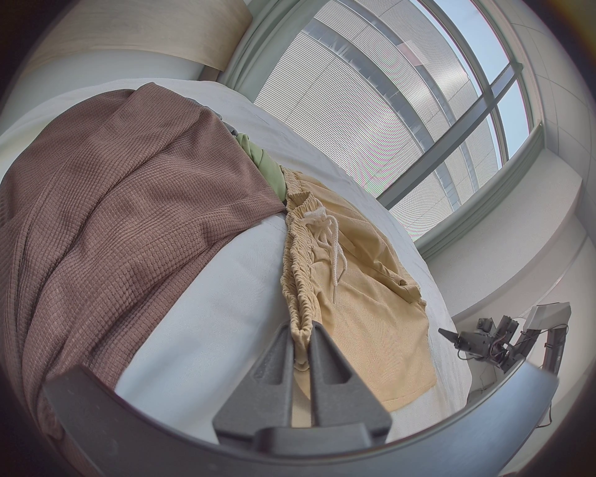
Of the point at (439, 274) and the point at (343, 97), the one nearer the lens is the point at (343, 97).
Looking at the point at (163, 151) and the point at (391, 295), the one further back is the point at (391, 295).
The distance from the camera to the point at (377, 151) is 1.115 m.
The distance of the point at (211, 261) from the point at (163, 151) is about 0.110 m.
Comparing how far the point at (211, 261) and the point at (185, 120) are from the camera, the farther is the point at (185, 120).
